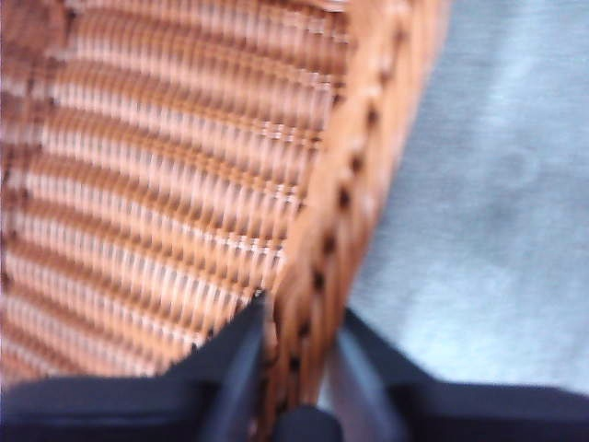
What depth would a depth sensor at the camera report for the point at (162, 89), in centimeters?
17.5 cm.

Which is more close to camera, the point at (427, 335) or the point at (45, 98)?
The point at (427, 335).

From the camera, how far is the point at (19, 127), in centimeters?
19.9 cm.

